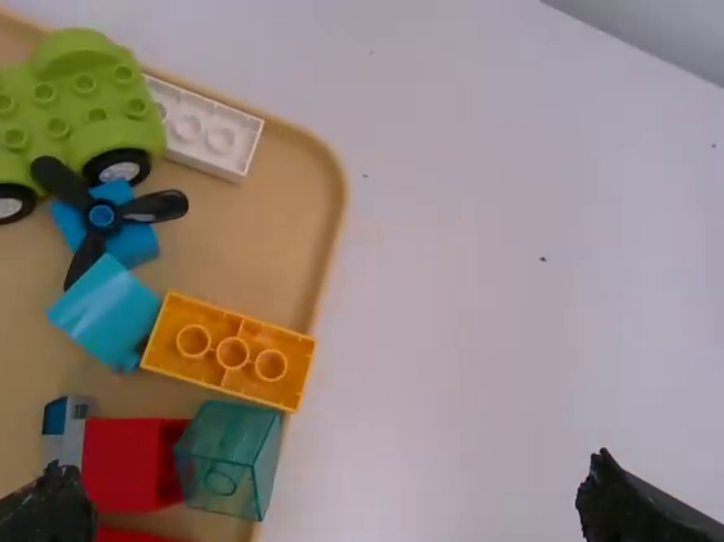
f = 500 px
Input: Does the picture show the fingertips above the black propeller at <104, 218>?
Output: No.
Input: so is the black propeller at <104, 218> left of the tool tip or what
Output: Yes.
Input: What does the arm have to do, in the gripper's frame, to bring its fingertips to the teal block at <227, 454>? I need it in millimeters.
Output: It's 37 millimeters to the left, 56 millimeters down and 73 millimeters forward.
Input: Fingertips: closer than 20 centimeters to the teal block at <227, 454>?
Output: Yes.
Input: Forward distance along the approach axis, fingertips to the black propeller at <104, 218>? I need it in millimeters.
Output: Still 122 millimeters.
